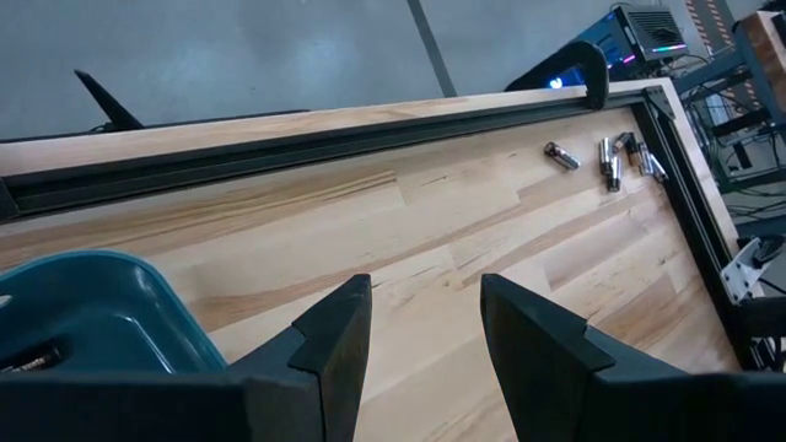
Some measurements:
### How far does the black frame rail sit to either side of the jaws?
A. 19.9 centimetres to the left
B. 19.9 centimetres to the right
A. 19.9 centimetres to the left

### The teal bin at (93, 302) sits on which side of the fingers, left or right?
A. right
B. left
B. left

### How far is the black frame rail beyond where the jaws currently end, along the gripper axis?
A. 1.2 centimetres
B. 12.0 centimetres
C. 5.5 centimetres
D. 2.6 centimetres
B. 12.0 centimetres

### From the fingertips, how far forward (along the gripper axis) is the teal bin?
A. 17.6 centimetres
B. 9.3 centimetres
B. 9.3 centimetres

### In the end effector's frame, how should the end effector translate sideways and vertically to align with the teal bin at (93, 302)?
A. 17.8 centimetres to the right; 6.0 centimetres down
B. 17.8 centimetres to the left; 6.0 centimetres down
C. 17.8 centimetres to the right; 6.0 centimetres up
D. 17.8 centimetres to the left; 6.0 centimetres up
B. 17.8 centimetres to the left; 6.0 centimetres down

